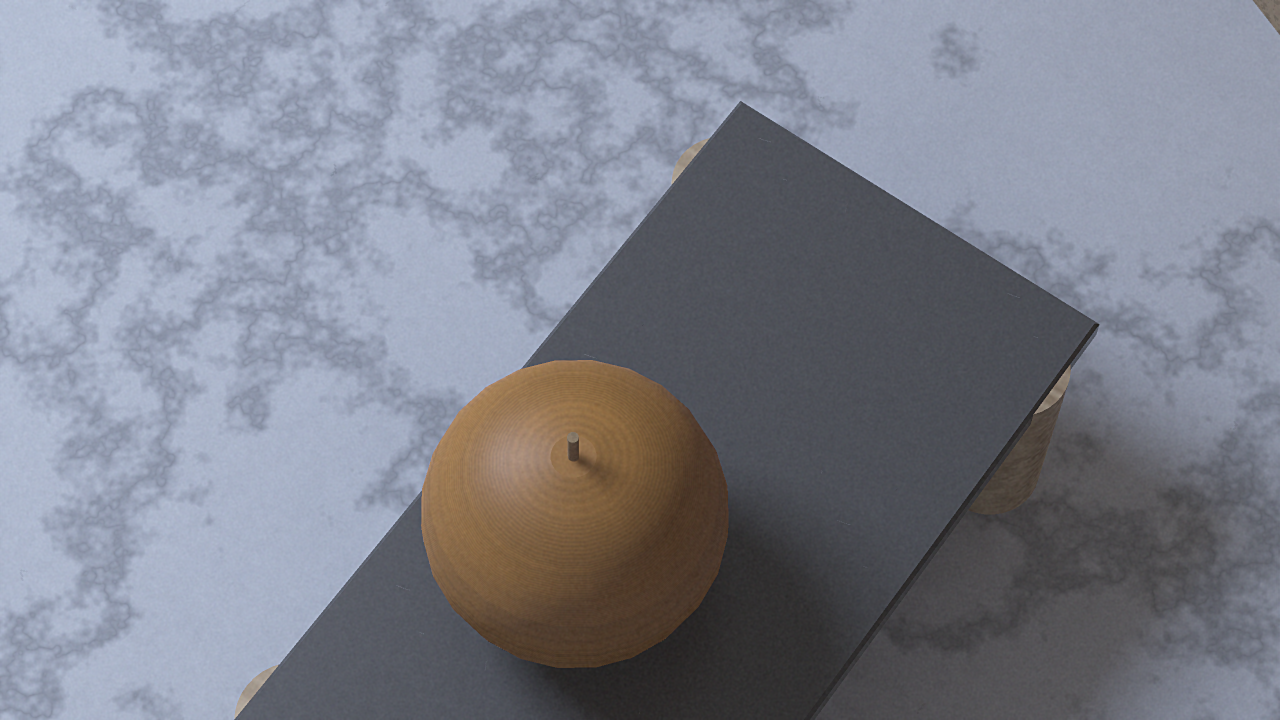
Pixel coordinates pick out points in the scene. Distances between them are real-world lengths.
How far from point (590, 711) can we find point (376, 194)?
19.1 centimetres

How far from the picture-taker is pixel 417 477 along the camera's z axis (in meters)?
0.808

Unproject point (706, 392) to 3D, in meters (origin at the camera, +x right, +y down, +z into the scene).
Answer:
(0.016, 0.008, 0.750)

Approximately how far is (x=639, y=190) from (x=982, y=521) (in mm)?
132

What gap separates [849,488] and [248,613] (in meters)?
0.163

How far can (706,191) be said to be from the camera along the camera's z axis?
2.540 feet

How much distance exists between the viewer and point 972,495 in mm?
740

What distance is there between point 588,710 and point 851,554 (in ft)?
0.240

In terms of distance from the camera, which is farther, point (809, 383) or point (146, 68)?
point (146, 68)

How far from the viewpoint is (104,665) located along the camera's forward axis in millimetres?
785

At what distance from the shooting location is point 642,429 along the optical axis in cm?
67.9

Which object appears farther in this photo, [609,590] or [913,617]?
[913,617]

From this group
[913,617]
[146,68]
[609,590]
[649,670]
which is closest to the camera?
[609,590]

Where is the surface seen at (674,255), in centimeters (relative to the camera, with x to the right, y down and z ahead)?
(0.9, -2.6, 76.6)

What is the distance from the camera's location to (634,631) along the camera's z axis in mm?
681

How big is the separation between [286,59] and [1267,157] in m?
0.273

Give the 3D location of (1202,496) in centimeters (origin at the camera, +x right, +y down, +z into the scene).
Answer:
(14.7, 3.6, 80.8)

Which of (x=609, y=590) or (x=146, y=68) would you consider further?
(x=146, y=68)

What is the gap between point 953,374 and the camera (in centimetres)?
75.3

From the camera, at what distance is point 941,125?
0.855 metres

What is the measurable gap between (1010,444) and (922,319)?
39 millimetres

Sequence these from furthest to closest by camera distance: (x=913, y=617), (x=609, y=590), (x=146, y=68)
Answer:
(x=146, y=68) > (x=913, y=617) > (x=609, y=590)

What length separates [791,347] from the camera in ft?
2.480
